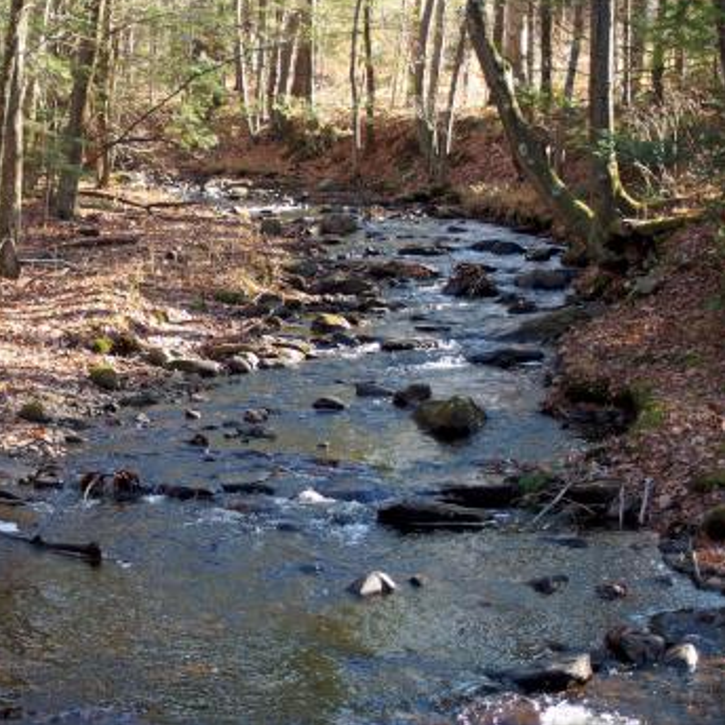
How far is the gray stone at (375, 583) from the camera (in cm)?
883.6
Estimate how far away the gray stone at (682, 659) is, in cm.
750.8
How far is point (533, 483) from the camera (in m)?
10.852
